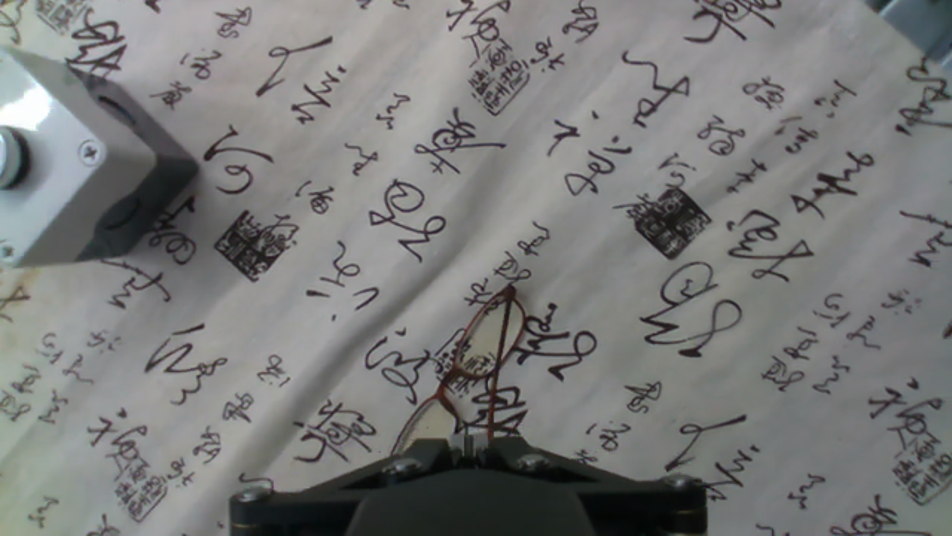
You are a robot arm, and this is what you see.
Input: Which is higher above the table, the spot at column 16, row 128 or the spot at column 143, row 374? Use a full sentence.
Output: Of the spot at column 16, row 128 and the spot at column 143, row 374, the spot at column 16, row 128 is higher.
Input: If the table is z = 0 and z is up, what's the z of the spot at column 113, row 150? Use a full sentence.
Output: The spot at column 113, row 150 is 7 centimeters above the table.
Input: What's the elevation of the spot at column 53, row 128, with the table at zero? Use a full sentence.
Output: Measured up from the table, the spot at column 53, row 128 is at 8 centimeters.
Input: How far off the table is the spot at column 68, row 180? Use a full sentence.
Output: Relative to the table, the height of the spot at column 68, row 180 is 8 centimeters.
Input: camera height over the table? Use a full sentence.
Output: The camera is 36 centimeters above the table.
